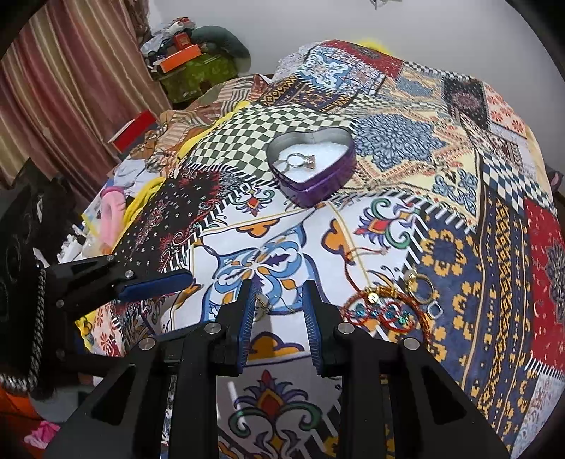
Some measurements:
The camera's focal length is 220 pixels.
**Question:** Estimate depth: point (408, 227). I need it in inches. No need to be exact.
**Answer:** 6 inches

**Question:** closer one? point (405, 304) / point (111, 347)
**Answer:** point (405, 304)

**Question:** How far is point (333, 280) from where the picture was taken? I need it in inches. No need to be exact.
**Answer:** 5 inches

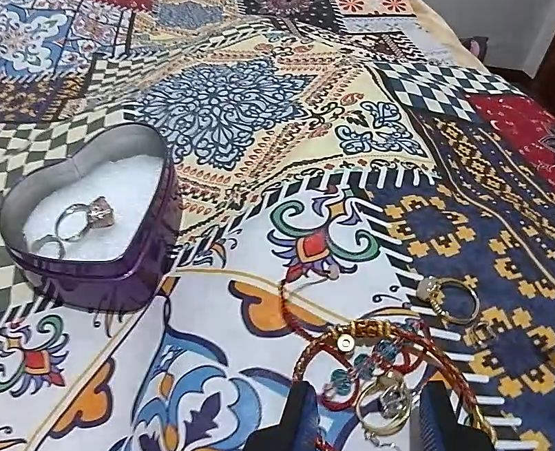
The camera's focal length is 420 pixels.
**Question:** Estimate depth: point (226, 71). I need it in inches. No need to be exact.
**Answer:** 12 inches

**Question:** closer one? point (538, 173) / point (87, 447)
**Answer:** point (87, 447)

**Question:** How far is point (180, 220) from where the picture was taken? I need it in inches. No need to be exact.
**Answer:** 9 inches

